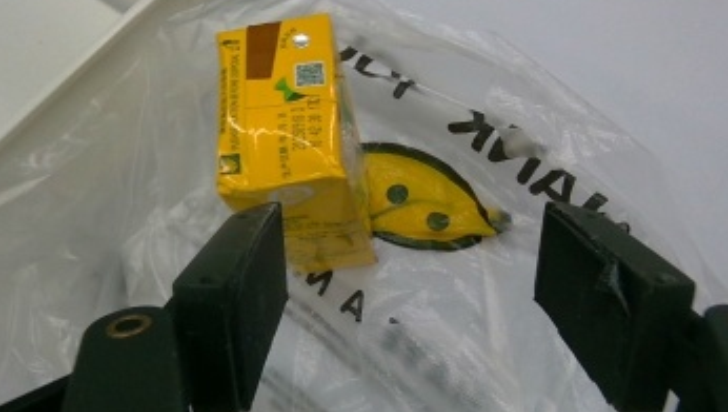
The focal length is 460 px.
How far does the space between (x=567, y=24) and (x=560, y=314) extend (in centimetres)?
24.4

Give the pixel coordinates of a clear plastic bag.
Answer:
(531,179)

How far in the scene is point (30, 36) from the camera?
31.4cm

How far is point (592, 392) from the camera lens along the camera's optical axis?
7.83 inches

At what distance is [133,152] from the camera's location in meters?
0.22

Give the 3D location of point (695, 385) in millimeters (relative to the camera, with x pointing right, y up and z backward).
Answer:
(49, -27, -64)

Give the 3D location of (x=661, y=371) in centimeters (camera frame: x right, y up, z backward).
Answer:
(4.8, -2.7, -7.0)

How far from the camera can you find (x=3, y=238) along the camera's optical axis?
0.18 meters

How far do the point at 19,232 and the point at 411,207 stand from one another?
17.2 centimetres

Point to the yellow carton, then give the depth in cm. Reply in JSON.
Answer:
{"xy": [289, 139], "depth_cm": 14.2}

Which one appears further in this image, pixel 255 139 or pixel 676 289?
pixel 255 139

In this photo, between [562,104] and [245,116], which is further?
[562,104]

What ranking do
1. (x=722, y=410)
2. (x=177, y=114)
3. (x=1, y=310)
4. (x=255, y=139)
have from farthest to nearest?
(x=177, y=114) > (x=1, y=310) > (x=255, y=139) > (x=722, y=410)

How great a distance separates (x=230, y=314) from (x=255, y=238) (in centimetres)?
1.8

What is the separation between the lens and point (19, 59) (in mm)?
308

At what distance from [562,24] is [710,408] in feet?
0.88

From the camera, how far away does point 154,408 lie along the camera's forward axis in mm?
53

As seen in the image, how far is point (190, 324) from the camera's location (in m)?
0.07

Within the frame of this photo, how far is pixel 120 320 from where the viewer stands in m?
0.07
